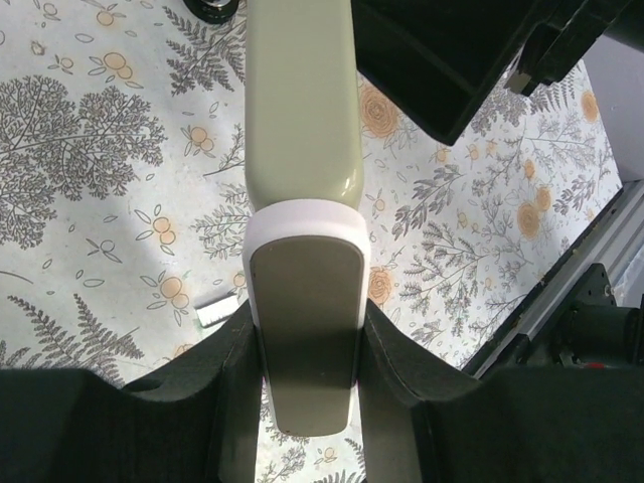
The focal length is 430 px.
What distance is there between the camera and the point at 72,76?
0.231 m

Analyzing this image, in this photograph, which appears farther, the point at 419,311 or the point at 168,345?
the point at 419,311

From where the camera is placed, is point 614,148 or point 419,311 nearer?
point 419,311

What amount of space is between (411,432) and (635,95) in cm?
71.2

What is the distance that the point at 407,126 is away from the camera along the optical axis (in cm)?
37.0

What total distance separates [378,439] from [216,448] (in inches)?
1.52

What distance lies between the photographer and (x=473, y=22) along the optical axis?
0.415 feet

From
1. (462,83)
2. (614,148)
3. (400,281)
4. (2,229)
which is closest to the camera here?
(462,83)

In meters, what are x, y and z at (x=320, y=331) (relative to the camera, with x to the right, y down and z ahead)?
(0.000, 0.024, 0.114)

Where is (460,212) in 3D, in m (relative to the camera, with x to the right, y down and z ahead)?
(0.127, -0.026, 0.399)

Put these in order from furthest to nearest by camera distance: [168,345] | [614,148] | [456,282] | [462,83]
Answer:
[614,148] → [456,282] → [168,345] → [462,83]

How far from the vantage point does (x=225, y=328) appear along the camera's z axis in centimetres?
11.0

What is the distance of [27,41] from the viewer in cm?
22.1

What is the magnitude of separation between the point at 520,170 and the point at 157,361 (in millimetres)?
399

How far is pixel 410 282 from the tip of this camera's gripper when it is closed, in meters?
0.223

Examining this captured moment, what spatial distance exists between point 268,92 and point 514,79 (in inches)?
4.06

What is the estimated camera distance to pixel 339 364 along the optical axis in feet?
0.404

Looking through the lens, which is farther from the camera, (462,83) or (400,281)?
(400,281)

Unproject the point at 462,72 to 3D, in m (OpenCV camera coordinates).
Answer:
(0.044, -0.053, 0.135)

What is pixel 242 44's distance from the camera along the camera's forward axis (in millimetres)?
289

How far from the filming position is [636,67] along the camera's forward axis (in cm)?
57.5

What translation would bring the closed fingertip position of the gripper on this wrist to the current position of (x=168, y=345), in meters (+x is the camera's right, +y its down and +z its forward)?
(-0.086, 0.040, 0.099)

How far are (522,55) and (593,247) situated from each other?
459mm

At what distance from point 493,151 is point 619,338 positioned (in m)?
0.221

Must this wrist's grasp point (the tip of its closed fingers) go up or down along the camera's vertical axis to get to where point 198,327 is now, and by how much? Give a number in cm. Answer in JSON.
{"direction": "down", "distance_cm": 3.1}

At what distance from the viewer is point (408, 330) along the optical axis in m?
0.352

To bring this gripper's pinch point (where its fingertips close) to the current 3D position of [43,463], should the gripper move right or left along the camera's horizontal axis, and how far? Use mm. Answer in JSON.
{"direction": "left", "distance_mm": 19}
